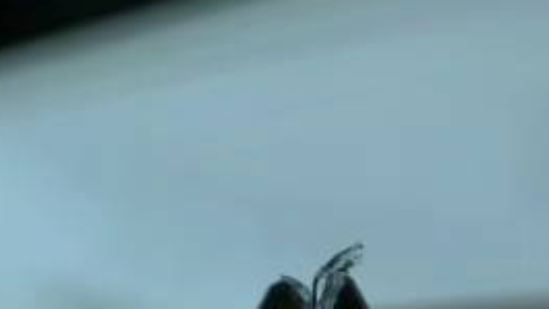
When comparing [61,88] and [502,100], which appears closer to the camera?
[502,100]

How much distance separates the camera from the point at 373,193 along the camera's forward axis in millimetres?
581

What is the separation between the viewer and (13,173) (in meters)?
0.67

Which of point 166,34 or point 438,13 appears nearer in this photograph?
point 438,13

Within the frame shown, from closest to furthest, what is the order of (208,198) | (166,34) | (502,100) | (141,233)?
(502,100) < (166,34) < (208,198) < (141,233)

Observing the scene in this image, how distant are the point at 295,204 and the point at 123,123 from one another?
0.17 meters

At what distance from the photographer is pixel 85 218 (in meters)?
0.70

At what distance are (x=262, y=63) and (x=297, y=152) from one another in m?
0.09

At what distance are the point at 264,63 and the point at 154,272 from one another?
0.33m

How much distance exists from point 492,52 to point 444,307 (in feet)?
1.03

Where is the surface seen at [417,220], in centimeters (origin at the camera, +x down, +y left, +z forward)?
(5.8, -12.6, 59.4)

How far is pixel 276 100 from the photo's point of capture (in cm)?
52.9

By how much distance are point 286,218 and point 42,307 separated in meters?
0.40

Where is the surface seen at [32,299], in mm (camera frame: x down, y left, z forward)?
(176, 295, 847)

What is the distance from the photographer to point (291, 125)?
1.791 feet

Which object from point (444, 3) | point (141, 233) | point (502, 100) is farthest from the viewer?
point (141, 233)

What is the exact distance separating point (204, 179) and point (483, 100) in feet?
0.85

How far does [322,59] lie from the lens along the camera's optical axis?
1.615 ft

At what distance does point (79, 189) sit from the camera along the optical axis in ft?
2.18

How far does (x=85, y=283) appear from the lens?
2.591ft

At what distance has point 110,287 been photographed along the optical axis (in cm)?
78.6

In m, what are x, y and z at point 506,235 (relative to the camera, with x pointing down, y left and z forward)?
(0.070, -0.202, 0.584)
